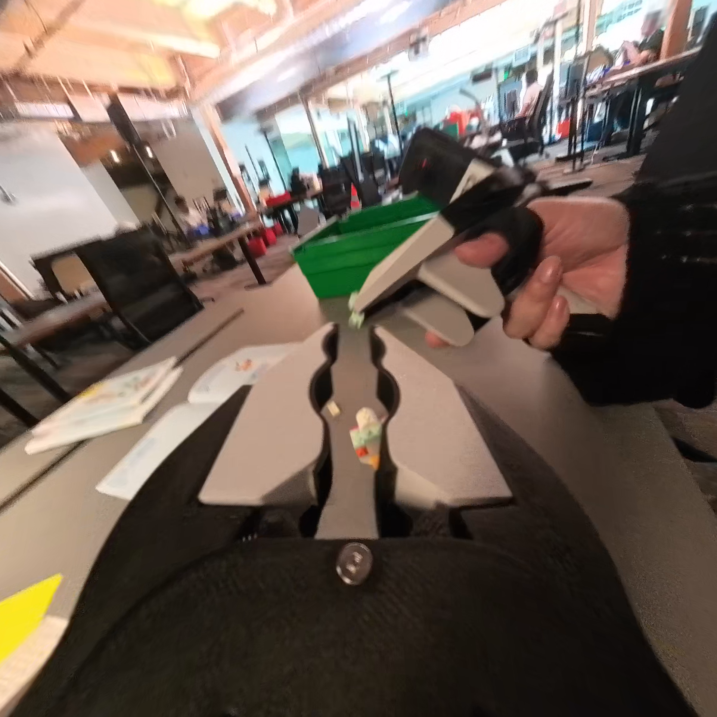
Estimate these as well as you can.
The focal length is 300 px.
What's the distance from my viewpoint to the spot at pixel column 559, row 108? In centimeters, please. ~415.3 centimeters.
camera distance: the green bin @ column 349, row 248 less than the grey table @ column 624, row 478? No.
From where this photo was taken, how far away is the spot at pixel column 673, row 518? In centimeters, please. ~15.2 centimeters.
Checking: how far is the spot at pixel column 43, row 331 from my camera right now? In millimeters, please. ~1689 millimeters.
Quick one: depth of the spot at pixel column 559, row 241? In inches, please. ~6.9 inches.
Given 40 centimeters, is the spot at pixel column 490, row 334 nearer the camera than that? Yes.
